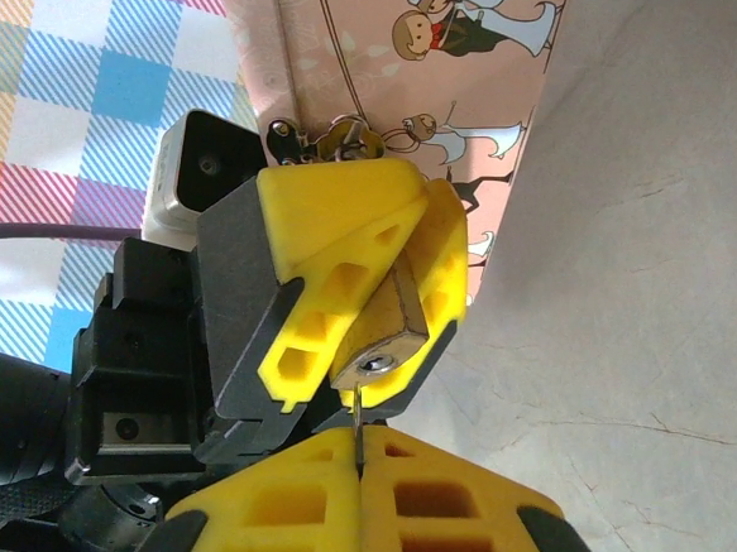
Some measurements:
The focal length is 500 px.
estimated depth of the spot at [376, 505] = 0.065 metres.
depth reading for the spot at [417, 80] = 0.137 metres.
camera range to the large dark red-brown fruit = Large dark red-brown fruit not found.
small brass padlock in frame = Y.
